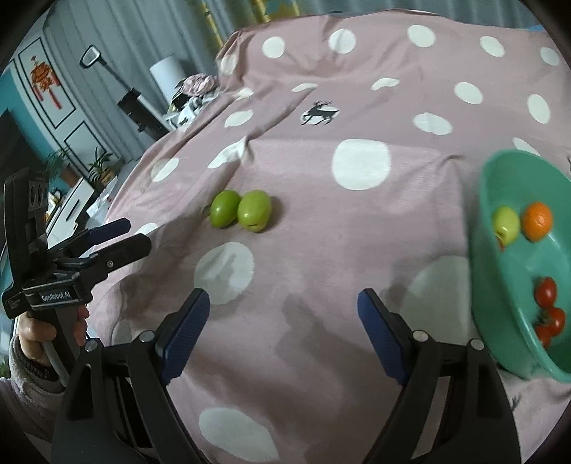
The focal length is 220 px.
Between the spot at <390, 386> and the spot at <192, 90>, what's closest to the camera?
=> The spot at <390, 386>
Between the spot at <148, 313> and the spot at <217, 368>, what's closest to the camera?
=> The spot at <217, 368>
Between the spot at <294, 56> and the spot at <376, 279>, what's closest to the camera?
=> The spot at <376, 279>
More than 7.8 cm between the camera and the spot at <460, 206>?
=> Yes
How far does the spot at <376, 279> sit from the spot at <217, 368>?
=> 14.7 cm
